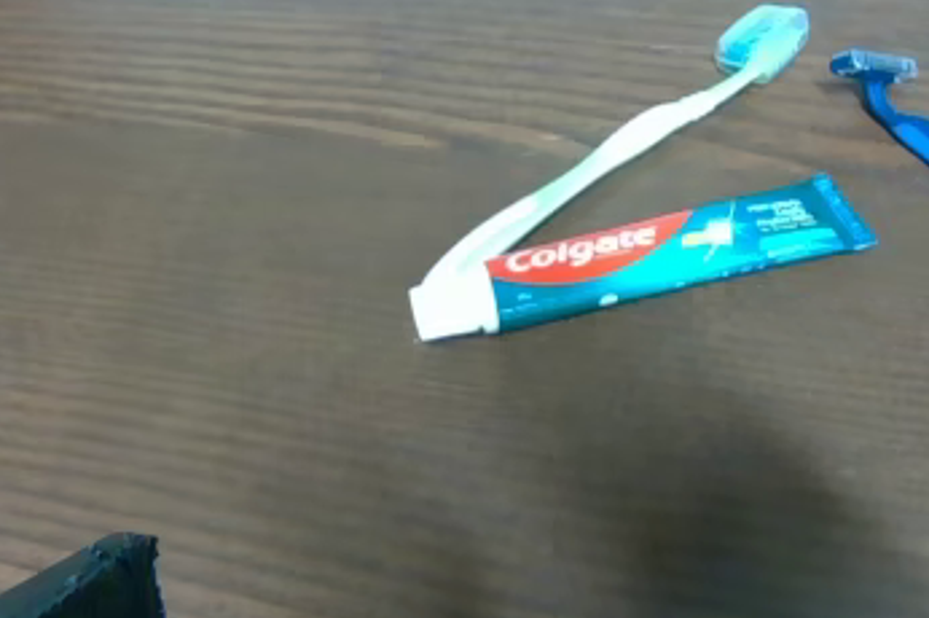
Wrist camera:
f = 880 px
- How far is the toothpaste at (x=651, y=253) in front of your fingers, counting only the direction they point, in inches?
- 6.7 inches
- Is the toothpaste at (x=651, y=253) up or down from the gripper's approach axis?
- Down
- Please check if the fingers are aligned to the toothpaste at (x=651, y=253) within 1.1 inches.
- Nope
